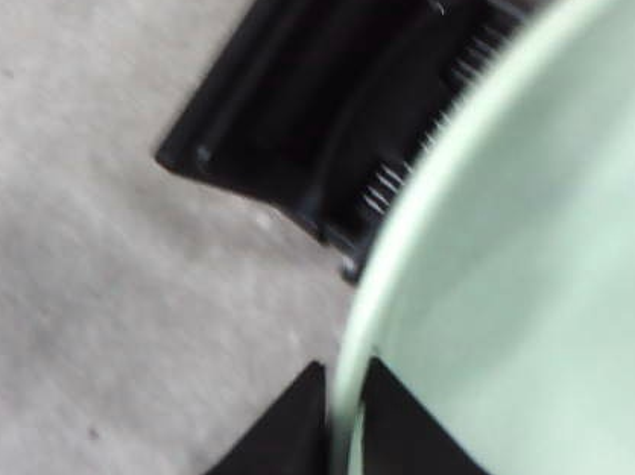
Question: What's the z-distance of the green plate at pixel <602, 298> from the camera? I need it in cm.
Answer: About 16cm from the camera.

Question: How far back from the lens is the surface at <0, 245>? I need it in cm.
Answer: I'd say 33cm.

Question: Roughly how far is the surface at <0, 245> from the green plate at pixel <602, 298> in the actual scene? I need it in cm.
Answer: 28cm

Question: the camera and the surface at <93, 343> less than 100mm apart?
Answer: no

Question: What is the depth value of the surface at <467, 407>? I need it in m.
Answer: It's 0.15m away.

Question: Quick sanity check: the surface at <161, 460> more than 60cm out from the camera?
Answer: no

